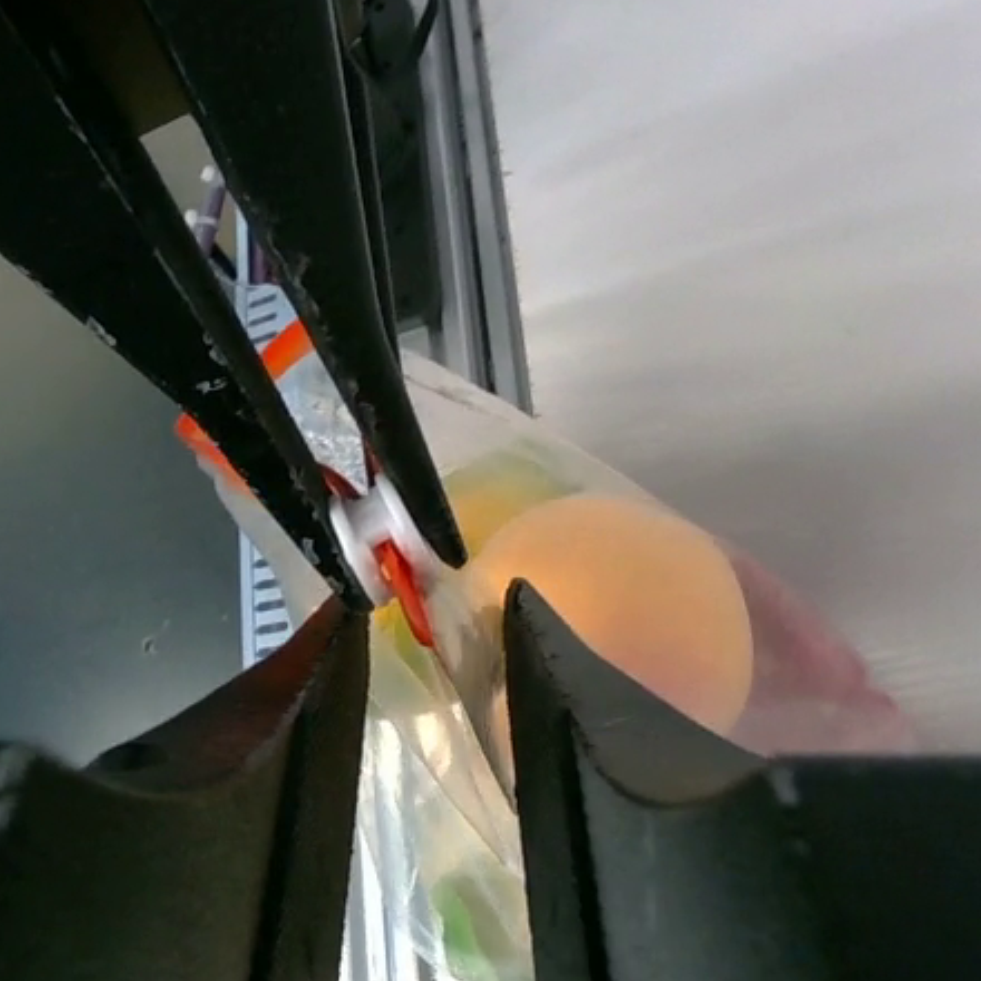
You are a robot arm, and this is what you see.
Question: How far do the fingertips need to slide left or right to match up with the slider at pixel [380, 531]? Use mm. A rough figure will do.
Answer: 8mm to the left

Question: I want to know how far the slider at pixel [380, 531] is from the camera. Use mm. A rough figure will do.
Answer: 136mm

